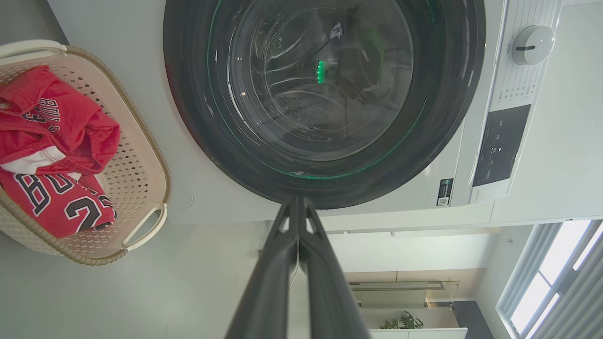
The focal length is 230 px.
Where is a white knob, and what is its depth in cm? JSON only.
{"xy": [532, 44], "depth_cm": 24.8}
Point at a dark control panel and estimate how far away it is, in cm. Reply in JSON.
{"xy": [501, 143], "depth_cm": 32.4}
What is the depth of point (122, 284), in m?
0.472
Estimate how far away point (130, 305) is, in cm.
48.3
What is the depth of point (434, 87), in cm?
28.2
